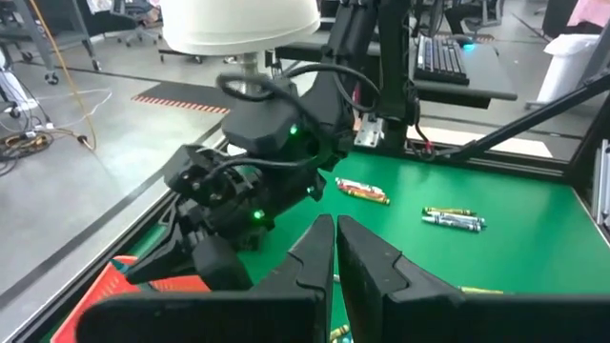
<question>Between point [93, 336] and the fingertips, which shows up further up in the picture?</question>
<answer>the fingertips</answer>
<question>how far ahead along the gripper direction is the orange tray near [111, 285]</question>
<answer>about 0.214 metres</answer>
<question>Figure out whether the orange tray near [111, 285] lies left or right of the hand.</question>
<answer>left</answer>
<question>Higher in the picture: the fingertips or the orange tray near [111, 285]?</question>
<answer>the fingertips</answer>
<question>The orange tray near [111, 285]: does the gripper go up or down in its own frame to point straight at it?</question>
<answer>down</answer>
